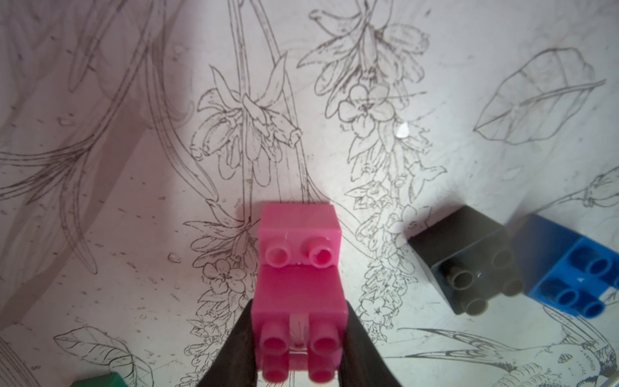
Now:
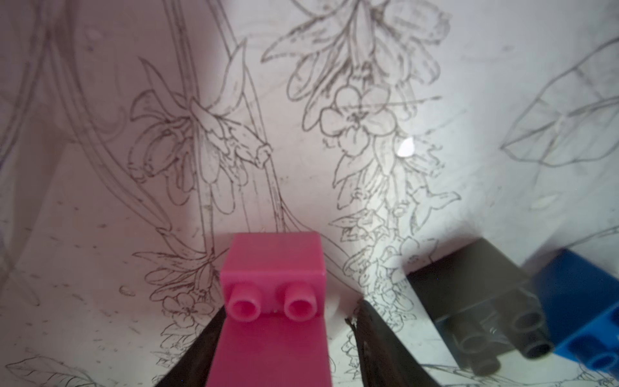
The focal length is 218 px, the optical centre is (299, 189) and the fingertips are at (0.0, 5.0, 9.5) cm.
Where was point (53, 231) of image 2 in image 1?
[121, 203]
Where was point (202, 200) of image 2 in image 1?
[245, 175]
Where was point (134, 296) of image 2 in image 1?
[179, 263]
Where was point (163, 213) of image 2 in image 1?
[213, 186]
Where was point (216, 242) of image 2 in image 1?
[253, 211]
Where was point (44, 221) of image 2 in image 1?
[116, 194]
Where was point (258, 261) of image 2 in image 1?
[291, 220]
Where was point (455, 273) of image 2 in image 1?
[446, 228]
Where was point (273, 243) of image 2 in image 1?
[300, 209]
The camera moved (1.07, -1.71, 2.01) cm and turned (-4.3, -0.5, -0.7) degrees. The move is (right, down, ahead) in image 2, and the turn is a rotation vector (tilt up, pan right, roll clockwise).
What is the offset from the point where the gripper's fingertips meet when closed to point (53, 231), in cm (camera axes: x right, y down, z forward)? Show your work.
Same point in image 1: (121, 203)
Lens distortion: small
With the camera's turn undone = (121, 203) rotated by (4.3, 0.5, 0.7) degrees = (124, 184)
Shift in x = 124 - 53 = 71 px
Pixels from centre = 124 - 299 = -175 px
Depth = (focal length * move right - pixels from centre * move ahead) / shift = (218 * 1.07 - (-175) * 2.01) / 71 = (233.26 - (-351.75)) / 71 = 585.01 / 71 = 8.2 cm
Right of the camera = (x - centre x) * depth / focal length = (53 - 299) * 8.2 / 218 = -9.3 cm
Down from the camera = (y - centre y) * depth / focal length = (231 - 189) * 8.2 / 218 = 1.6 cm
From the fingertips = (right, down, depth) - fingertips = (-9.3, 1.6, 8.2) - (0.0, 5.0, 9.5) = (-9.3, -3.4, -1.3) cm
Between the fingers? no
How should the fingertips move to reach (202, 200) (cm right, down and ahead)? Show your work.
Same point in image 1: (245, 175)
Lens distortion: small
With the camera's turn undone = (245, 175) rotated by (4.3, 0.5, 0.7) degrees = (247, 158)
Shift in x = 247 - 202 = 45 px
Pixels from centre = 247 - 299 = -52 px
Depth = (focal length * move right - pixels from centre * move ahead) / shift = (218 * 1.07 - (-52) * 2.01) / 45 = (233.26 - (-104.52)) / 45 = 337.78 / 45 = 7.5 cm
Right of the camera = (x - centre x) * depth / focal length = (202 - 299) * 7.5 / 218 = -3.3 cm
Down from the camera = (y - centre y) * depth / focal length = (200 - 189) * 7.5 / 218 = 0.4 cm
From the fingertips = (right, down, depth) - fingertips = (-3.3, 0.4, 7.5) - (0.0, 5.0, 9.5) = (-3.3, -4.6, -2.0) cm
Between the fingers? no
